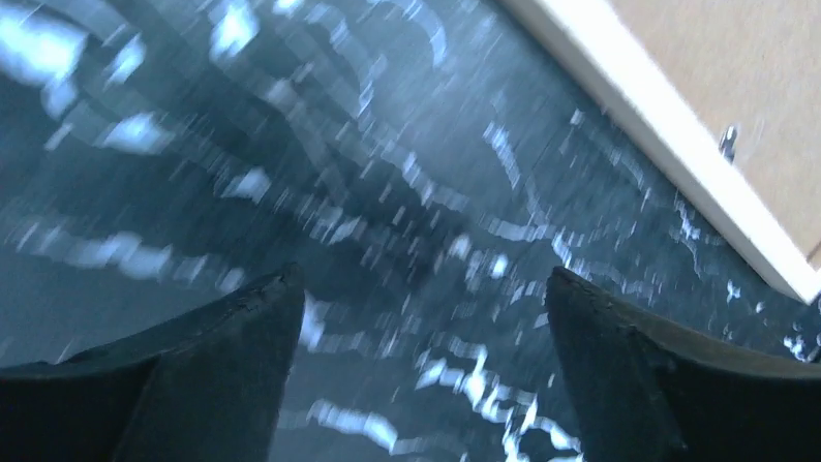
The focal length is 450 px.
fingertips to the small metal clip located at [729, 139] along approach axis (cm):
7
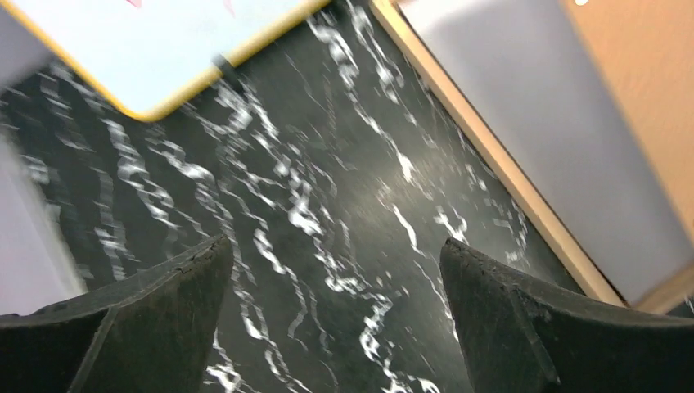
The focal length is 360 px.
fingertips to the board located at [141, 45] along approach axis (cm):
26
